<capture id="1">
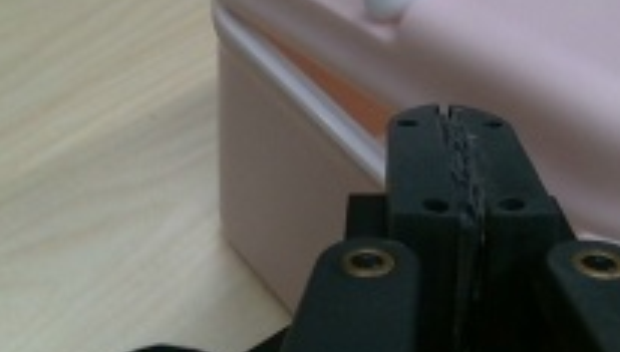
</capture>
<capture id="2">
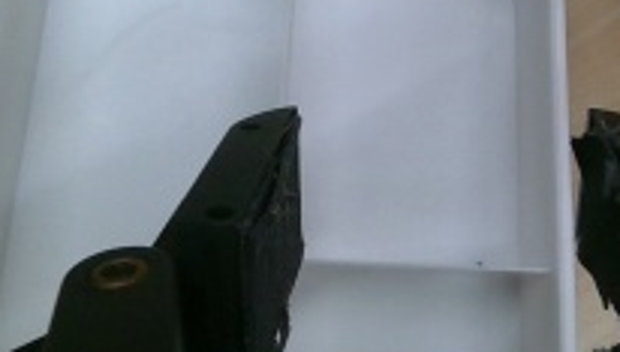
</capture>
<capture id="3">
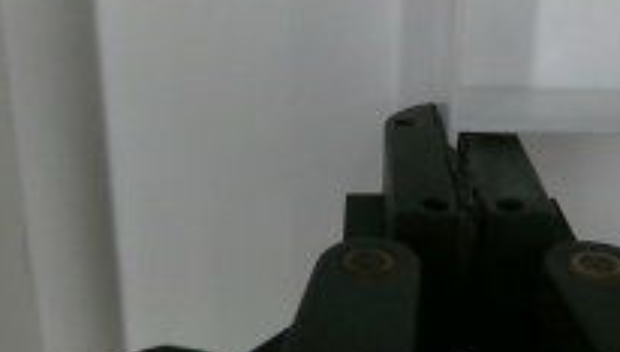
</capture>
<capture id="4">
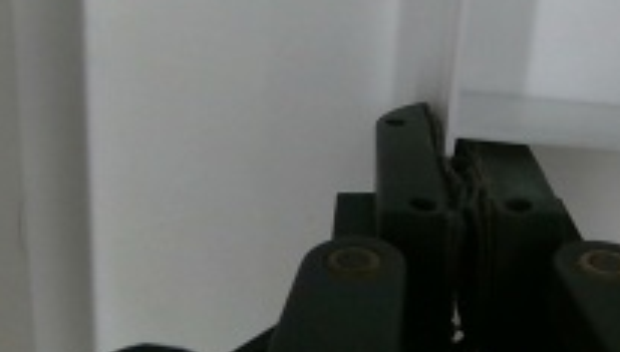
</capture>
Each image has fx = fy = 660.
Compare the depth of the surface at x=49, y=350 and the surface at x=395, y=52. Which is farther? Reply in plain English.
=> Between the surface at x=49, y=350 and the surface at x=395, y=52, the greater distance from the camera belongs to the surface at x=49, y=350.
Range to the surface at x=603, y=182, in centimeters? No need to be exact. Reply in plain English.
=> The surface at x=603, y=182 appears at a camera distance of 15 cm.
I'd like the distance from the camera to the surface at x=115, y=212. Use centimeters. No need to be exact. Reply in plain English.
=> The estimated depth of the surface at x=115, y=212 from the camera is 19 cm.
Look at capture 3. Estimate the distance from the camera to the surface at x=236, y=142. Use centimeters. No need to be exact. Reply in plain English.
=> As far as I can tell, the surface at x=236, y=142 is 17 cm from the camera.
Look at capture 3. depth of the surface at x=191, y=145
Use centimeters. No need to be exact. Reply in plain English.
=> The camera sees the surface at x=191, y=145 at a depth of 18 cm.
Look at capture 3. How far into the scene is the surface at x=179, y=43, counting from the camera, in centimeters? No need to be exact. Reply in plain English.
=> The surface at x=179, y=43 has a depth from the camera of 17 cm.
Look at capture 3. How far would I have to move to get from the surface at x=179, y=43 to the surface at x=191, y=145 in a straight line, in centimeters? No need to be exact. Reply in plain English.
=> A string stretched from the surface at x=179, y=43 to the surface at x=191, y=145 would measure 3 cm.
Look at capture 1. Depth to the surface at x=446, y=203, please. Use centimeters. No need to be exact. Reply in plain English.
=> The surface at x=446, y=203 has a depth from the camera of 8 cm.
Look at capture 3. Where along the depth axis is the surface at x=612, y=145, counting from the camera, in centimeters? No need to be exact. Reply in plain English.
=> The camera sees the surface at x=612, y=145 at a depth of 15 cm.
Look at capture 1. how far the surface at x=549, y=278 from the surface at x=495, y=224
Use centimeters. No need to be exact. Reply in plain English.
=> As the crow flies, the surface at x=549, y=278 to the surface at x=495, y=224 is 1 cm.
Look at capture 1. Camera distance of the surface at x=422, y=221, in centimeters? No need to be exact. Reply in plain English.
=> The surface at x=422, y=221 lies at roughly 8 cm from the camera.
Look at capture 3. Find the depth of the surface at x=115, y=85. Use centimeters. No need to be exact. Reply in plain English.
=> The estimated depth of the surface at x=115, y=85 from the camera is 18 cm.
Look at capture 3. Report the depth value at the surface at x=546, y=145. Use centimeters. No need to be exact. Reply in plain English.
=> The distance between the lens and the surface at x=546, y=145 is 15 cm.
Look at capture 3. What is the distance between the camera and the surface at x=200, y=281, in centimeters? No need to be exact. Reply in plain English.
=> From where the picture was taken, the surface at x=200, y=281 is about 19 cm away.
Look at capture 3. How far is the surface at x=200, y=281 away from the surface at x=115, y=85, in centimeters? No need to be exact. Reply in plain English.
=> The real-world distance between the surface at x=200, y=281 and the surface at x=115, y=85 is approximately 6 cm.
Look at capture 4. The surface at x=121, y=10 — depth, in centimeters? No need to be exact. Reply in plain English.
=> Looking through the camera, the surface at x=121, y=10 is about 16 cm away.
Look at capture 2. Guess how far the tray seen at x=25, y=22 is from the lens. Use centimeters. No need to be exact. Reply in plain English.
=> The estimated depth of the tray seen at x=25, y=22 from the camera is 20 cm.
